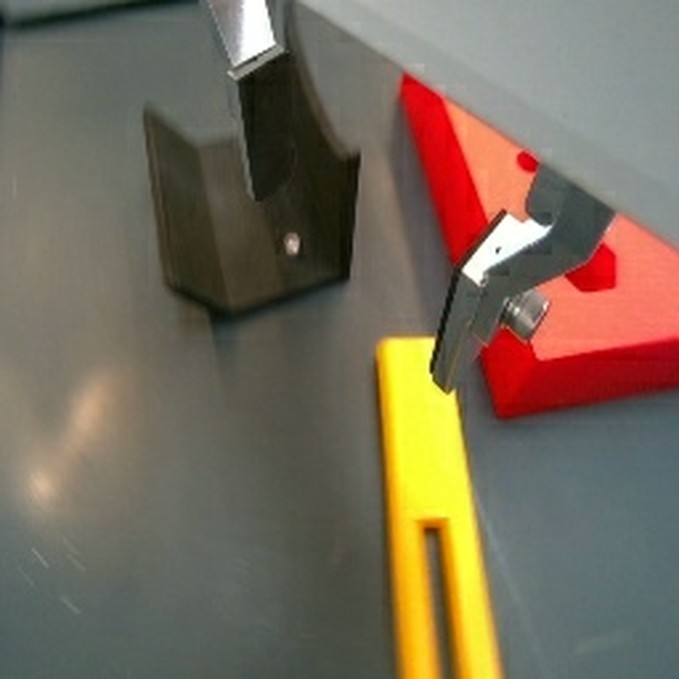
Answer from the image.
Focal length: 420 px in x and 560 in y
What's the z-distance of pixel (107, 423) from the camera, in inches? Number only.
8.7
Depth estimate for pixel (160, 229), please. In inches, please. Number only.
9.1
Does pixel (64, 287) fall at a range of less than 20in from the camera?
Yes
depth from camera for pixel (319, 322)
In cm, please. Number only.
25.3
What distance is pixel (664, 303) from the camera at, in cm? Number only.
20.4
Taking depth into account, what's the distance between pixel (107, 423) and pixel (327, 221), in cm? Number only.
15.3
